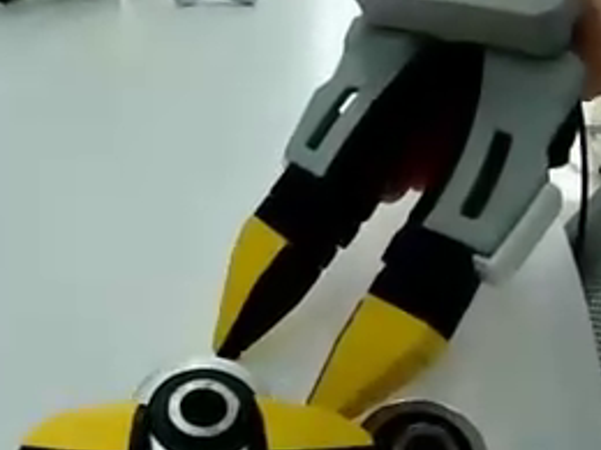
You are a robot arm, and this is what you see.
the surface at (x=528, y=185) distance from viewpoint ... 119 millimeters
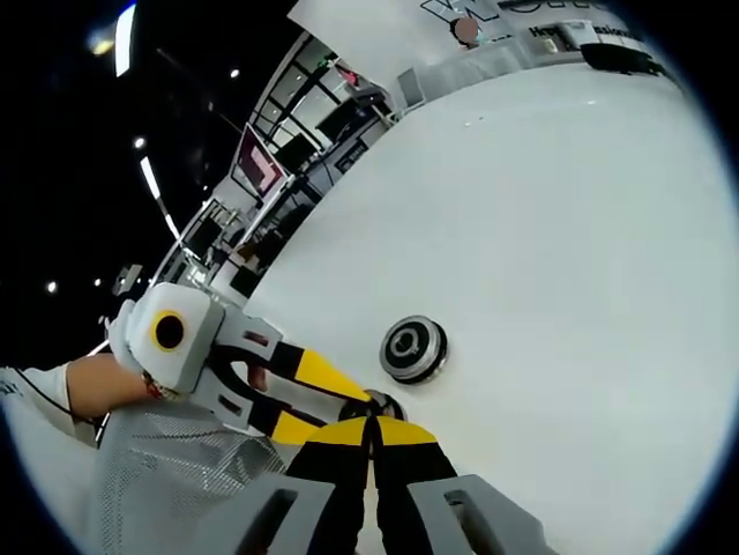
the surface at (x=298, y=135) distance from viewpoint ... 2219 millimeters
